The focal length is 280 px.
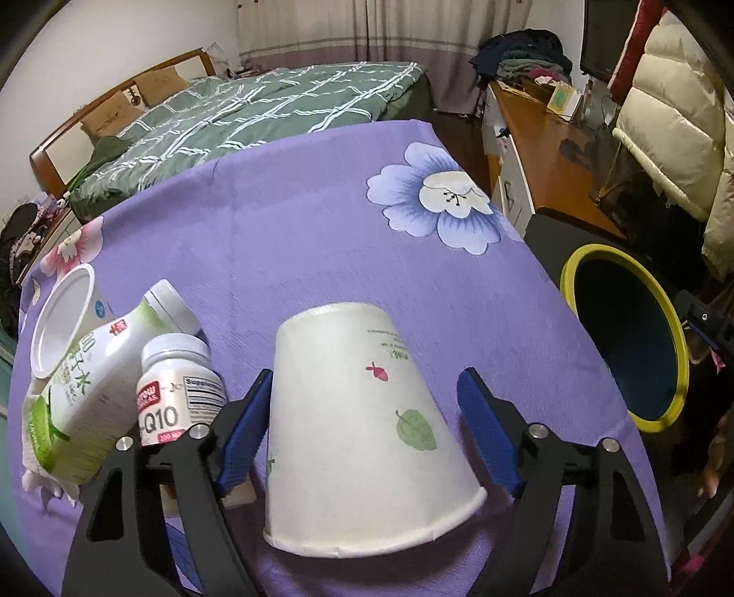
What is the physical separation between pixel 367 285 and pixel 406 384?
9.2 centimetres

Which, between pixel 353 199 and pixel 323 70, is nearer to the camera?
pixel 353 199

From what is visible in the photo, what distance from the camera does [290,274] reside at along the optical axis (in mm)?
182

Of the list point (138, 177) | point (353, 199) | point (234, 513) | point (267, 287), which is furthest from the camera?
point (138, 177)

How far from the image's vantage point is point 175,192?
9.07 inches

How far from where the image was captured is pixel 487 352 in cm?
14.6

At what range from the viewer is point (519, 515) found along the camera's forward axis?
41 millimetres

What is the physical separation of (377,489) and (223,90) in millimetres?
2331

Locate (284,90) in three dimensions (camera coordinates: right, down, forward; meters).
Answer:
(-0.422, -1.106, 1.124)

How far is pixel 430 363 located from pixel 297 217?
0.491 ft

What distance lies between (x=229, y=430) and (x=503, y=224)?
0.742 feet

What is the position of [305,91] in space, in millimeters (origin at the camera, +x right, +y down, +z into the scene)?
(-281, -998, 1044)

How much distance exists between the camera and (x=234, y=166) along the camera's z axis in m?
0.240

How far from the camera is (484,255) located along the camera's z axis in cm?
18.5

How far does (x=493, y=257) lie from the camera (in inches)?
7.24

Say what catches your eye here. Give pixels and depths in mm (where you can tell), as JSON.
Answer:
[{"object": "green-labelled drink bottle", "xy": [92, 395]}, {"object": "pill bottle", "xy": [177, 381], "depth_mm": 98}, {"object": "paper cup", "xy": [363, 427], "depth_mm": 75}, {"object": "purple flowered cloth", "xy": [298, 239], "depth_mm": 200}, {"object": "yellow-rimmed bin", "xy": [624, 331]}, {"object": "open white tub", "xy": [62, 322]}]

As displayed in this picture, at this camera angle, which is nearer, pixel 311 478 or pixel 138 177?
pixel 311 478

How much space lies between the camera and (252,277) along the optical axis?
7.18 inches
